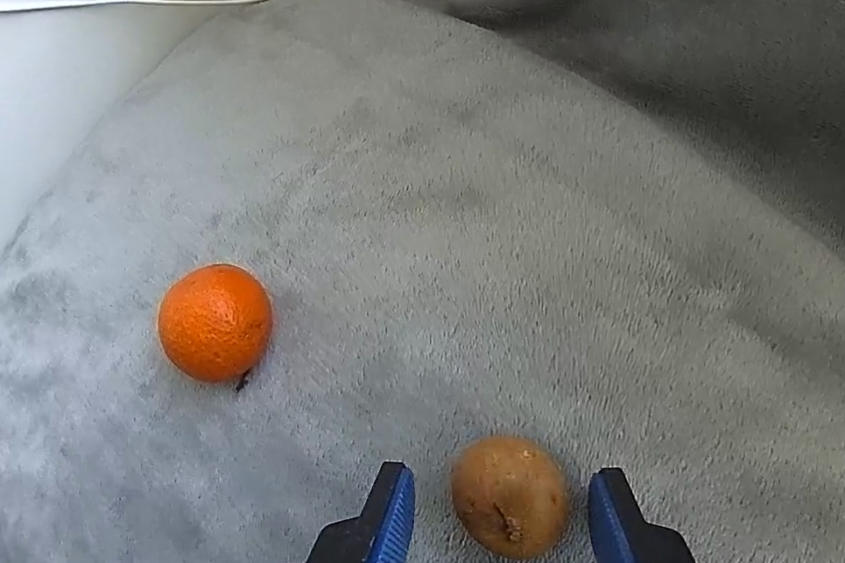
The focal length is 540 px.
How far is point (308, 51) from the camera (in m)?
0.204
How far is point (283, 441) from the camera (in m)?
0.149
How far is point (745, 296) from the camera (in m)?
0.140
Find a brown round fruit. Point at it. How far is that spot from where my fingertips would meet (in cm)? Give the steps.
Where the fingertips would meet: pixel (499, 491), depth ≈ 12.9 cm
Brown round fruit: pixel (509, 488), depth ≈ 11.4 cm
Forward = object depth - fingertip depth = 11.4 - 12.9 = -1.5 cm
Right of the fingertips ≈ 0.2 cm
Down from the fingertips ≈ -0.5 cm
Distance = √(forward² + right² + down²) = √((-1.5)² + 0.2² + (-0.5)²) = 1.6 cm
